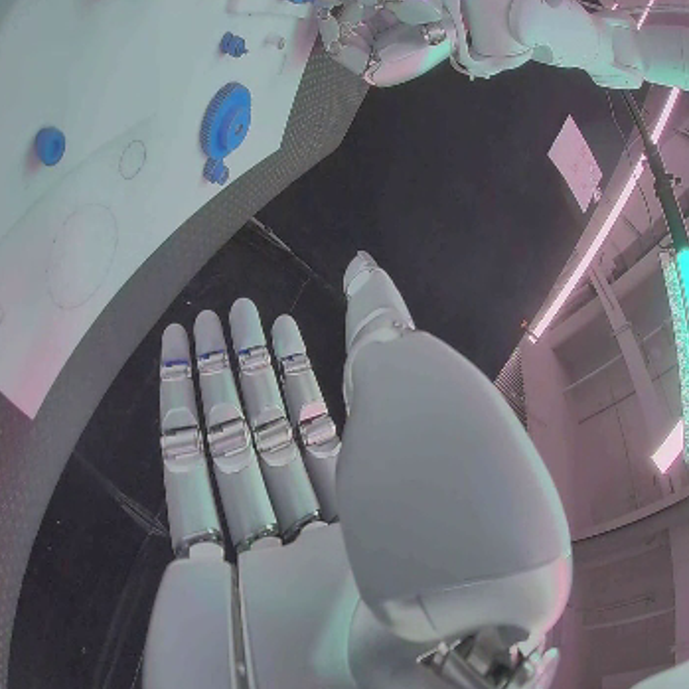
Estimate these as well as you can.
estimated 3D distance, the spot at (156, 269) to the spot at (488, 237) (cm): 110.8
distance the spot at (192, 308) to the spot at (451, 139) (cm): 103.2
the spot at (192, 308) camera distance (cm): 78.1
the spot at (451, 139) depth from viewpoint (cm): 85.5
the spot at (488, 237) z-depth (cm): 96.5
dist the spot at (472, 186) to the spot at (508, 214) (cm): 18.2
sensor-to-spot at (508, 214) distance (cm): 91.7
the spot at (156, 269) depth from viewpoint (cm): 23.9
